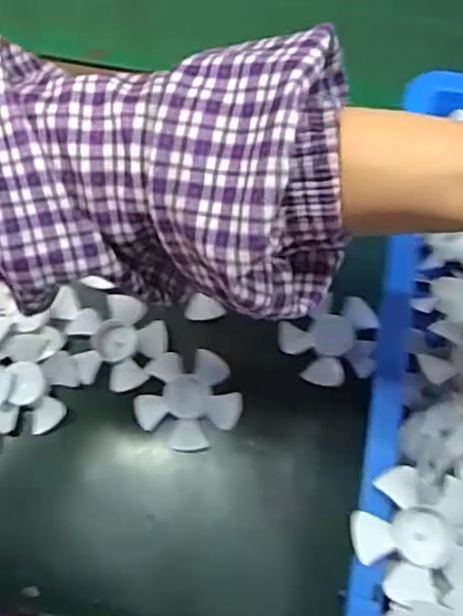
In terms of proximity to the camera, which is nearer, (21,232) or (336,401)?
(21,232)

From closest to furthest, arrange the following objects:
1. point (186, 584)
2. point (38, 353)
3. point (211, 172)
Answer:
point (211, 172), point (186, 584), point (38, 353)

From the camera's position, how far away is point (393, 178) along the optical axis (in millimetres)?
223

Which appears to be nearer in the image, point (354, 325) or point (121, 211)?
point (121, 211)

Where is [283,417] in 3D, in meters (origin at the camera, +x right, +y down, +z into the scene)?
(0.036, 0.079, 0.468)

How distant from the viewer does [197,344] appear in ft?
1.56

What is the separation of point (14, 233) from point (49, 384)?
235 mm

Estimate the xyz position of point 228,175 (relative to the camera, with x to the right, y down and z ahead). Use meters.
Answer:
(-0.001, -0.047, 0.226)

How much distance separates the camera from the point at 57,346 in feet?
1.55

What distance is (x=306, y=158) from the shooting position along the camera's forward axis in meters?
0.23

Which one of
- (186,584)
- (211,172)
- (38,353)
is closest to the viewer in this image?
(211,172)

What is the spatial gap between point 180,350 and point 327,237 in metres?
0.25

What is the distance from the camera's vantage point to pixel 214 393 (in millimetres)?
462

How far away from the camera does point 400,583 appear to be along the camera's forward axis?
1.149 ft

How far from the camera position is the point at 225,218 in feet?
0.74

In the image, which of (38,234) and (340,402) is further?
(340,402)

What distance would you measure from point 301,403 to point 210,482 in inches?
3.37

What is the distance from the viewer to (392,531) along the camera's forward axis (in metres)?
0.36

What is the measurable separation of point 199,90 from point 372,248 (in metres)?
0.29

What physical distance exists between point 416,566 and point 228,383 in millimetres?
177

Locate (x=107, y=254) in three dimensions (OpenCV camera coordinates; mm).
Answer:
(-51, -22, 260)

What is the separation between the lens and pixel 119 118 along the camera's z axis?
239mm

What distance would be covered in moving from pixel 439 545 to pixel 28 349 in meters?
0.30
